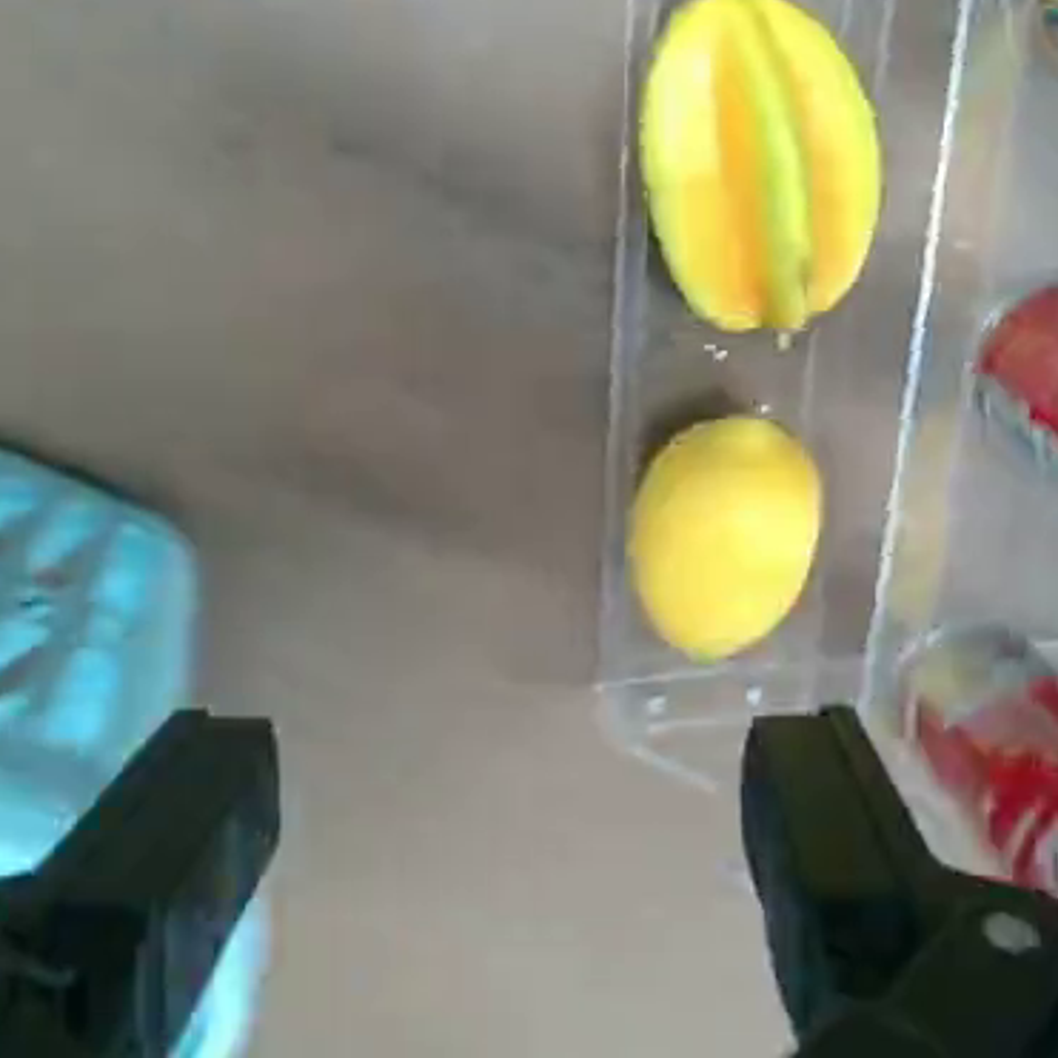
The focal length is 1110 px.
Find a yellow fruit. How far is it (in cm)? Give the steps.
Position in the image: (728, 500)
Opposite edges: (724, 420), (724, 657)
Apparent size = 657 - 420 = 237 px
Real size ≈ 8.3 cm
Distance from the camera = focal length * real size / apparent size = 1110 * 8.3 / 237 = 38.9 cm
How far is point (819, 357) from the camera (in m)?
0.399
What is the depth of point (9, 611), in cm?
26.9
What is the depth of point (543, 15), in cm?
34.0
